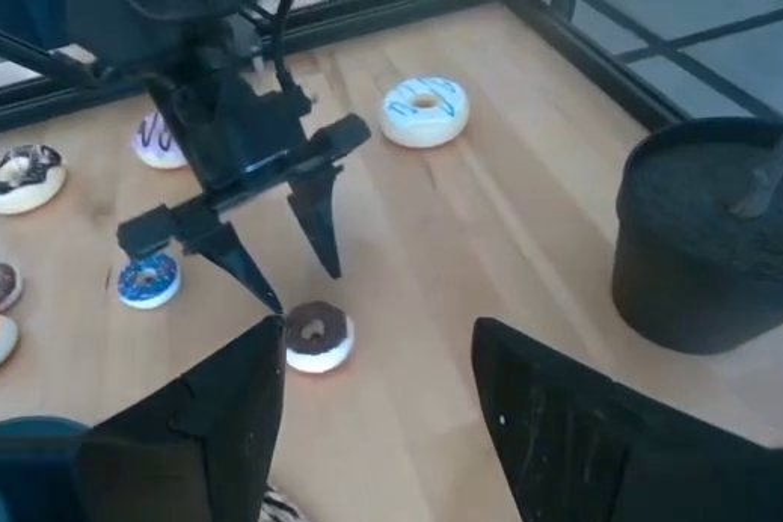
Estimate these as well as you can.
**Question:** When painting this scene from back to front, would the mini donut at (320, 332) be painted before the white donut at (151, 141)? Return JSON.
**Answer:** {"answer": "no"}

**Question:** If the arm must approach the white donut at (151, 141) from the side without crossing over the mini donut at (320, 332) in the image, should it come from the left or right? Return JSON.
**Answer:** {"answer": "left"}

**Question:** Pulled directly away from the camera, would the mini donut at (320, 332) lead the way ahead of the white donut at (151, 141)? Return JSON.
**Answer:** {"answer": "no"}

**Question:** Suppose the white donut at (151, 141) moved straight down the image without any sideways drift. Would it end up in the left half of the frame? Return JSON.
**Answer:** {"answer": "yes"}

